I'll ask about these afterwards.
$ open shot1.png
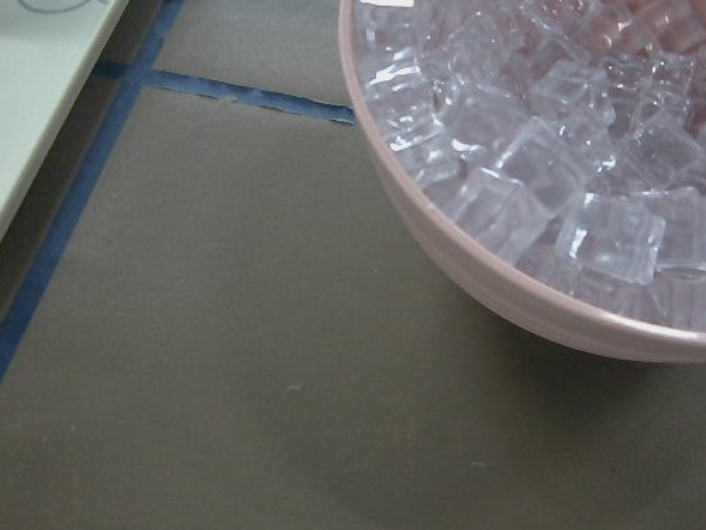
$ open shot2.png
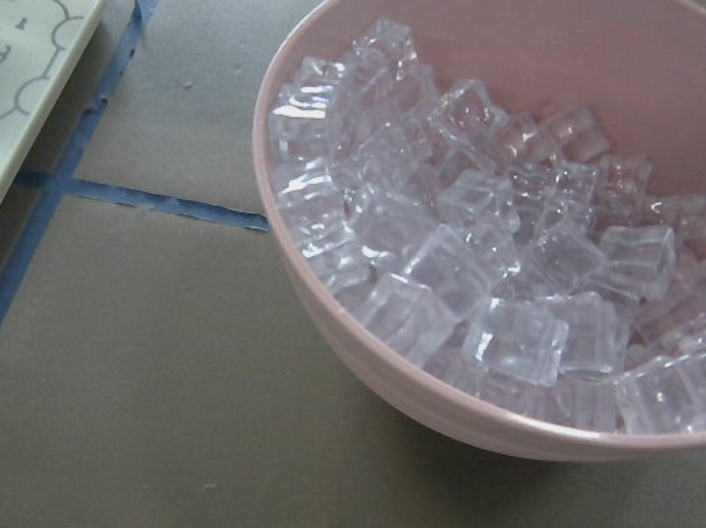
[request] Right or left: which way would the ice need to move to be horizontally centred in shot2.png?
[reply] left
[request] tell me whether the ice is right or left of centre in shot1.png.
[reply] right
